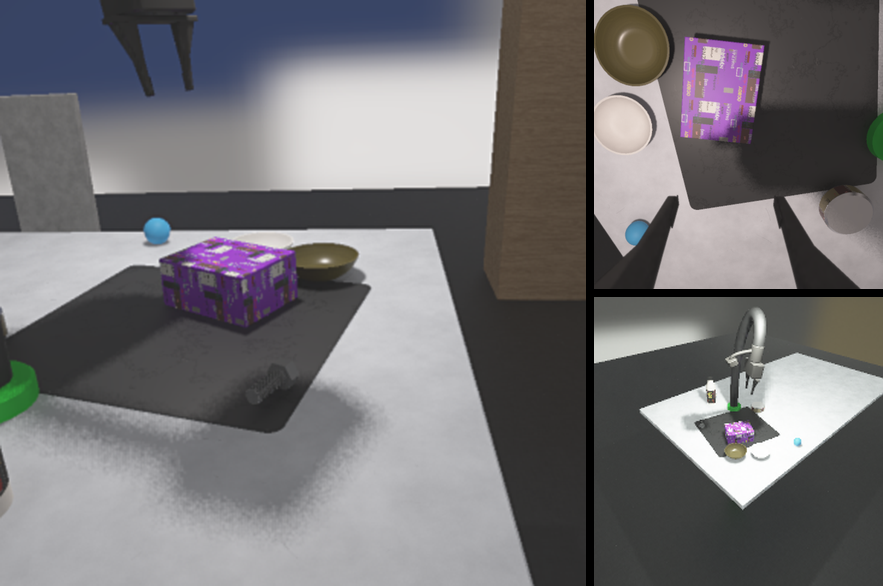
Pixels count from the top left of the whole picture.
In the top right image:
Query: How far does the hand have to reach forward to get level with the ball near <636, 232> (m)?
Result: 0.181 m ahead.
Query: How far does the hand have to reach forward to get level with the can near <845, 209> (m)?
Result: 0.187 m ahead.
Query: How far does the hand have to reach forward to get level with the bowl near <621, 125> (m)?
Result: 0.244 m ahead.
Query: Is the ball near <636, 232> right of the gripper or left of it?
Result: Left, no doubt.
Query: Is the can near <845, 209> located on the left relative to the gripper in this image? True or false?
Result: False.
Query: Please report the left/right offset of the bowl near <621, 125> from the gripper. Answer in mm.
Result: Close to 176 mm left.
